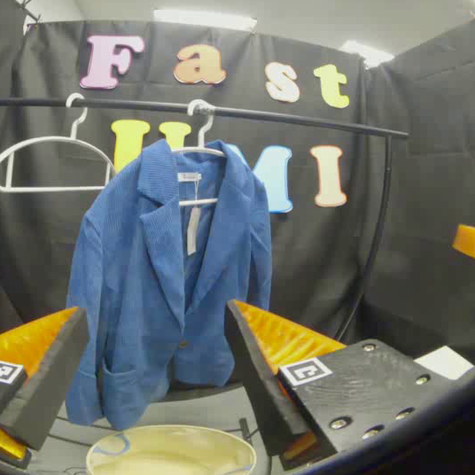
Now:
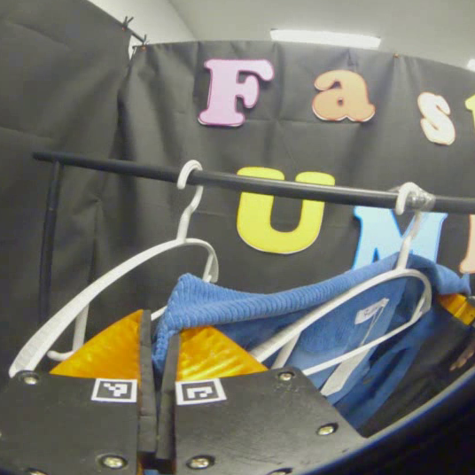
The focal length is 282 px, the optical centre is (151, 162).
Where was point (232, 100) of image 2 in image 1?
[108, 68]
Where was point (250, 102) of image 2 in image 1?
[123, 69]
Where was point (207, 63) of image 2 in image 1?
[90, 38]
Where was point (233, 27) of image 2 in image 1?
[117, 4]
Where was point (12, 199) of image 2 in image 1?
out of view
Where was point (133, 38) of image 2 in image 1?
[28, 17]
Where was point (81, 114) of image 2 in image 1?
out of view
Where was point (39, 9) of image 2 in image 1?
out of view
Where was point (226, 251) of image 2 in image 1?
hidden
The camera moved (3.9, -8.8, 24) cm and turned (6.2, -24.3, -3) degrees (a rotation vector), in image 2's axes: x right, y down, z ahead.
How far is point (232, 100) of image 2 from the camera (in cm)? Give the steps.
Match in image 1: (108, 68)
Lens distortion: too large to triangulate
Depth ≈ 104.5 cm
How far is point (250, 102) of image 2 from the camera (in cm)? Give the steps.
Match in image 1: (123, 69)
Lens distortion: too large to triangulate
Depth ≈ 101.5 cm
